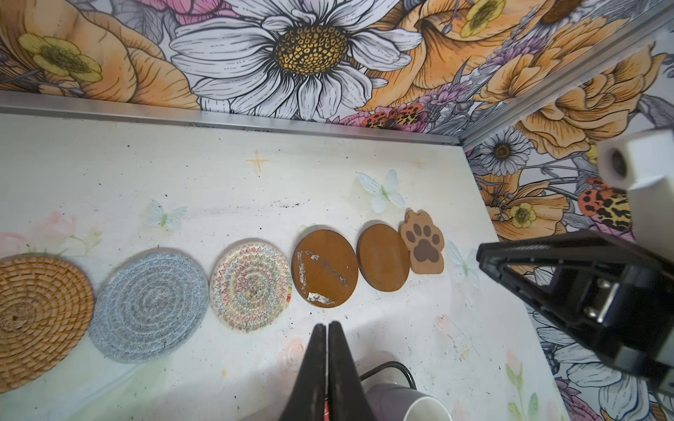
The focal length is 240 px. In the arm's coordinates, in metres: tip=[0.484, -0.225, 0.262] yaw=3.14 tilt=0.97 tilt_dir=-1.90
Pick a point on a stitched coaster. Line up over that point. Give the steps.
Stitched coaster: pixel (251, 285)
Spot straight below the gripper: (243, 326)
Gap right in the image ≈ 0.005 m
Gap up in the image ≈ 0.045 m
Image right, in the arm's axes = (cos(yaw), sin(yaw)) = (cos(3.14), sin(3.14)) = (-1.000, 0.002)
Image up, in the arm's axes = (-sin(yaw), cos(yaw)) = (-0.002, -1.000)
Move = gap right × image right + gap up × image up = 0.005 × (-1.000, 0.002) + 0.045 × (-0.002, -1.000) = (-0.005, -0.045) m
Goal = tip + move = (0.484, -0.225) + (-0.005, -0.045) = (0.479, -0.270) m
Length of the move = √((-0.005)² + (-0.045)²) = 0.045 m
Lined up already (within 0.02 m)? 0.045 ≥ 0.02, so no
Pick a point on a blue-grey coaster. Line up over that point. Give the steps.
Blue-grey coaster: pixel (151, 306)
Spot straight below the gripper: (243, 326)
Gap right in the image ≈ -0.100 m
Gap up in the image ≈ 0.021 m
Image right, in the arm's axes = (cos(yaw), sin(yaw)) = (cos(3.14), sin(3.14)) = (-1.000, 0.002)
Image up, in the arm's axes = (-sin(yaw), cos(yaw)) = (-0.002, -1.000)
Move = gap right × image right + gap up × image up = -0.100 × (-1.000, 0.002) + 0.021 × (-0.002, -1.000) = (0.100, -0.021) m
Goal = tip + move = (0.484, -0.225) + (0.100, -0.021) = (0.584, -0.246) m
Length of the move = √(0.100² + (-0.021)²) = 0.102 m
Lined up already (within 0.02 m)? 0.102 ≥ 0.02, so no
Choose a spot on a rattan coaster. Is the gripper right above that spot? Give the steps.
Rattan coaster: pixel (54, 332)
Spot straight below the gripper: (243, 326)
Gap right in the image ≈ -0.170 m
Gap up in the image ≈ -0.001 m
Image right, in the arm's axes = (cos(yaw), sin(yaw)) = (cos(3.14), sin(3.14)) = (-1.000, 0.002)
Image up, in the arm's axes = (-sin(yaw), cos(yaw)) = (-0.002, -1.000)
Move = gap right × image right + gap up × image up = -0.170 × (-1.000, 0.002) + (-0.001) × (-0.002, -1.000) = (0.170, 0.001) m
Goal = tip + move = (0.484, -0.225) + (0.170, 0.001) = (0.654, -0.224) m
Length of the move = √(0.170² + 0.001²) = 0.170 m
Lined up (within 0.02 m)? 0.170 ≥ 0.02, so no
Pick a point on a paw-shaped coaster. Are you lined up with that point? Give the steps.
Paw-shaped coaster: pixel (422, 235)
Spot straight below the gripper: (243, 326)
Gap right in the image ≈ 0.328 m
Gap up in the image ≈ 0.148 m
Image right, in the arm's axes = (cos(yaw), sin(yaw)) = (cos(3.14), sin(3.14)) = (-1.000, 0.002)
Image up, in the arm's axes = (-sin(yaw), cos(yaw)) = (-0.002, -1.000)
Move = gap right × image right + gap up × image up = 0.328 × (-1.000, 0.002) + 0.148 × (-0.002, -1.000) = (-0.328, -0.147) m
Goal = tip + move = (0.484, -0.225) + (-0.328, -0.147) = (0.156, -0.372) m
Length of the move = √((-0.328)² + (-0.147)²) = 0.359 m
Lined up (within 0.02 m)? 0.359 ≥ 0.02, so no
